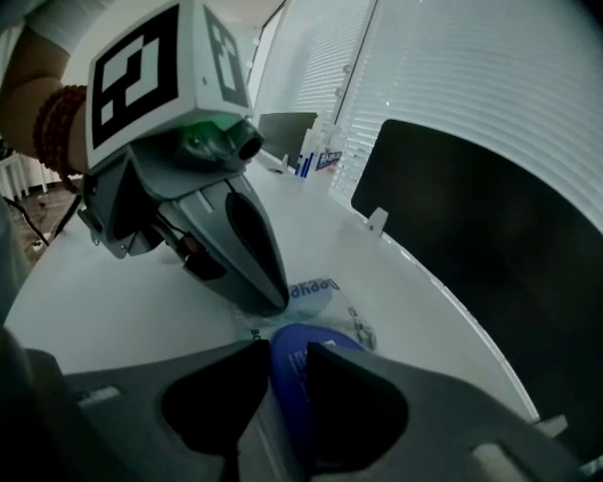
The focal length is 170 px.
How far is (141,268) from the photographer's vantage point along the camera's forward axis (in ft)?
0.446

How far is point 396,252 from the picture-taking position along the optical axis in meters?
0.323

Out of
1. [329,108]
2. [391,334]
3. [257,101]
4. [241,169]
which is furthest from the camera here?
[257,101]

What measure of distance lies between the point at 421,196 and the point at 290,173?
47.2cm

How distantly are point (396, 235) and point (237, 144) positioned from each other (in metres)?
0.327

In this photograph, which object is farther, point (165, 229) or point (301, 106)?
point (301, 106)

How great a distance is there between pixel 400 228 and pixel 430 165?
12.9 cm

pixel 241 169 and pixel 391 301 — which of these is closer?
pixel 241 169

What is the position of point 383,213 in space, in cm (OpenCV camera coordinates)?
(17.4, -5.9, 34.9)

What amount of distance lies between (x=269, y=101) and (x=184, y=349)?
1311 mm

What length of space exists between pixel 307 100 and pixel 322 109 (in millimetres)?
140

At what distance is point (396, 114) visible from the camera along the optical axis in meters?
0.328

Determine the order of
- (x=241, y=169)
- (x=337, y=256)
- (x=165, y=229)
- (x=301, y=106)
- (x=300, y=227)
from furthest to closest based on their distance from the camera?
(x=301, y=106), (x=300, y=227), (x=337, y=256), (x=241, y=169), (x=165, y=229)

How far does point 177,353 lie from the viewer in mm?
90

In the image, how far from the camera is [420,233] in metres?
0.286

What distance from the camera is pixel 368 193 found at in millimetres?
382

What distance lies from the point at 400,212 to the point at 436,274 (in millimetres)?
133

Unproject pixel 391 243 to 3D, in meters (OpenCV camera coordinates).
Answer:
(0.193, 0.003, 0.349)

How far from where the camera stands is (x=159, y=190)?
0.072 m

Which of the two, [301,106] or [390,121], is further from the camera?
[301,106]

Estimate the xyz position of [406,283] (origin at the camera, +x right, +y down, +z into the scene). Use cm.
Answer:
(16.7, 6.4, 24.6)

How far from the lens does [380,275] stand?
24.6 cm

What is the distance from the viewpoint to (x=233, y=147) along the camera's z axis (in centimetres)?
11.1
